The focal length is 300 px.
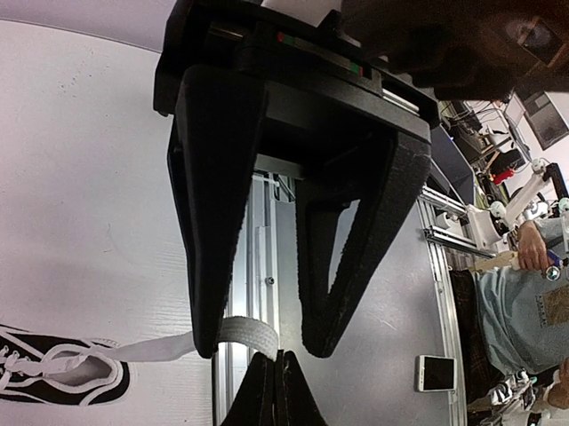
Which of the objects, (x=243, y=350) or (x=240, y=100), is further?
(x=243, y=350)

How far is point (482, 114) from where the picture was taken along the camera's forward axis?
2.640 metres

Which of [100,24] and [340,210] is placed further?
[100,24]

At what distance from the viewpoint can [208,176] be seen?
0.070m

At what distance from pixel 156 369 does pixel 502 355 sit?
2.993 ft

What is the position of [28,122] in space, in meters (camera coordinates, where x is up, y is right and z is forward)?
(0.129, -0.372, 0.336)

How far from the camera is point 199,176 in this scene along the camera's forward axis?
0.227 feet

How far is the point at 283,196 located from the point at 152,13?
1.434ft

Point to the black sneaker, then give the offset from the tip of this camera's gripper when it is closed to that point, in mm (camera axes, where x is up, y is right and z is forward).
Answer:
(62,377), offset (-105, -197, 106)

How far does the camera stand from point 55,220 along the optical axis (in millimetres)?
314

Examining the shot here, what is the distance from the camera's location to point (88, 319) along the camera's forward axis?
28.9cm

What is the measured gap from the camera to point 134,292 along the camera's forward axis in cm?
33.3

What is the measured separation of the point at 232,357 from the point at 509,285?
854mm

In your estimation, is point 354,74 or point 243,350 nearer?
point 354,74

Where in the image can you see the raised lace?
[161, 349]

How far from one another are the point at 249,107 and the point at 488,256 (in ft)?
3.454

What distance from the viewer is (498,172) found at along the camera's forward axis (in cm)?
283.3

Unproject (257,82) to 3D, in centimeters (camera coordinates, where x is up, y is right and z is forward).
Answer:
(3.0, -0.5, 6.9)

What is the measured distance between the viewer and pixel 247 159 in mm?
72
